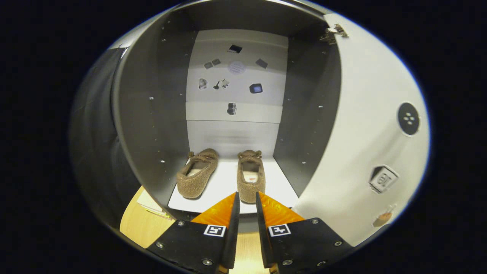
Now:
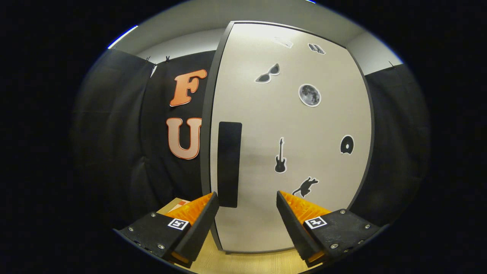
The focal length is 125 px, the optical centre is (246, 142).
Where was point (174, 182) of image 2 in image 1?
hidden
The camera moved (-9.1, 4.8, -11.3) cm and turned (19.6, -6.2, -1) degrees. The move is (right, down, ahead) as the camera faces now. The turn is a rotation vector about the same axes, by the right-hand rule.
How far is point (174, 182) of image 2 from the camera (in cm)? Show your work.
Match in image 1: hidden, so can't triangulate
Depth by eye ≈ 74.9 cm
